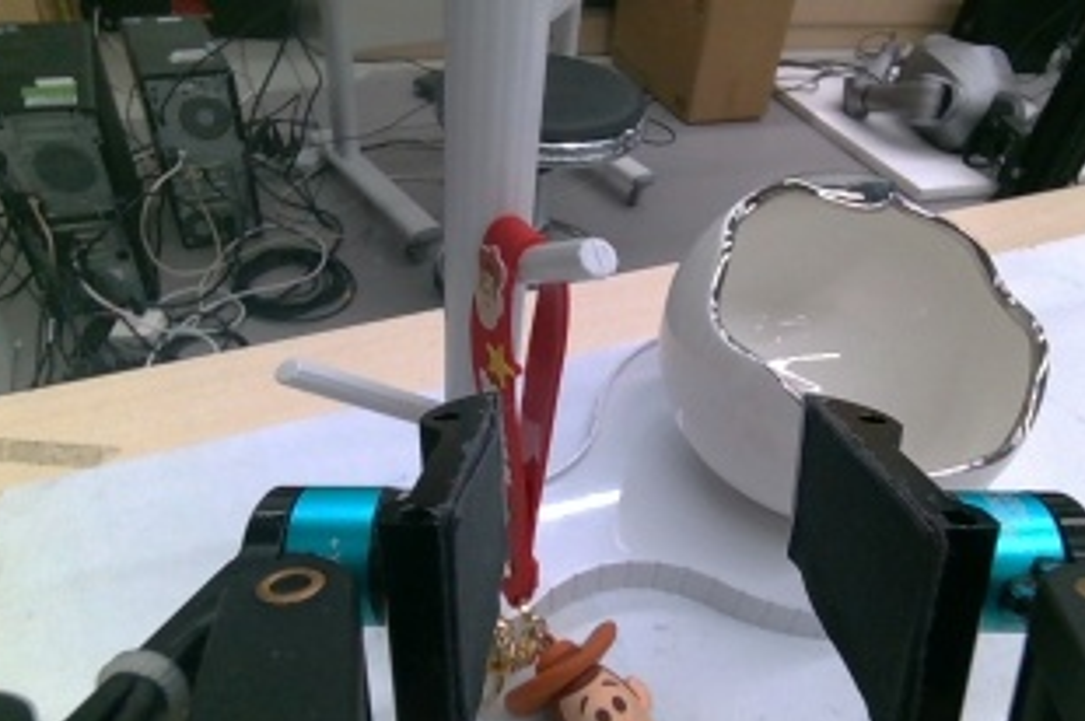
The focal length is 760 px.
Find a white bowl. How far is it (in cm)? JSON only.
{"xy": [838, 299], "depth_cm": 31.7}
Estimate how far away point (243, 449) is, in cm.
29.9
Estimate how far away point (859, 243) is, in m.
0.294
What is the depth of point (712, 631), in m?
0.265
